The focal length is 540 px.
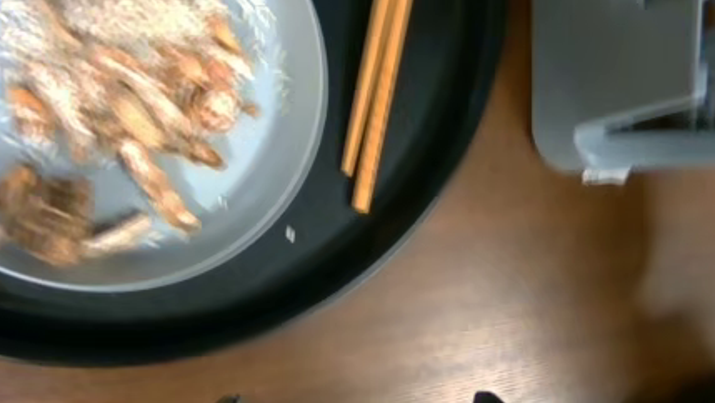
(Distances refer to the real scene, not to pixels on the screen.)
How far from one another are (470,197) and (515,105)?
6.1 centimetres

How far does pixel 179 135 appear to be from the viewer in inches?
9.93

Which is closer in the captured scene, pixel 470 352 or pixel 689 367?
pixel 470 352

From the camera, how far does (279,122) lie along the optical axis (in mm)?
270

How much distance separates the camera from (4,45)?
0.754ft

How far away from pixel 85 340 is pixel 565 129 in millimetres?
268

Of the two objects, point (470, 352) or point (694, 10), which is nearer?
point (694, 10)

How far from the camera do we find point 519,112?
32.0cm

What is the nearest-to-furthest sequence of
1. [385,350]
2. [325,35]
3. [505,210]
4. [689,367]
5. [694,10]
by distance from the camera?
1. [694,10]
2. [325,35]
3. [385,350]
4. [505,210]
5. [689,367]

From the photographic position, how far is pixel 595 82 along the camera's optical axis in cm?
27.9

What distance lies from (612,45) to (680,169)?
14.6 centimetres

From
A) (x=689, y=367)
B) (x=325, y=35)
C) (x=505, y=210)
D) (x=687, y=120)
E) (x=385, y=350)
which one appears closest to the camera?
(x=325, y=35)

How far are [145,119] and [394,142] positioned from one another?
125 mm

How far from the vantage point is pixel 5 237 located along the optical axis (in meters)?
0.233

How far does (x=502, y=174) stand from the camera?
0.318 m

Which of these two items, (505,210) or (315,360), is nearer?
(315,360)

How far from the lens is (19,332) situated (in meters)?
0.235

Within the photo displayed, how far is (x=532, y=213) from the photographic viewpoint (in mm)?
325

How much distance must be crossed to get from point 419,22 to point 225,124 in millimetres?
119

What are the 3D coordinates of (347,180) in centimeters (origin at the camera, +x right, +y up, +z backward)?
(-0.5, 1.1, -28.5)

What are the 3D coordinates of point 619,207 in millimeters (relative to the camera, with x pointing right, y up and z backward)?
(169, -4, -348)

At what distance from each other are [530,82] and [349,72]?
0.370 feet

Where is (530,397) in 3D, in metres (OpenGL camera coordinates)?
(0.109, -0.124, -0.333)
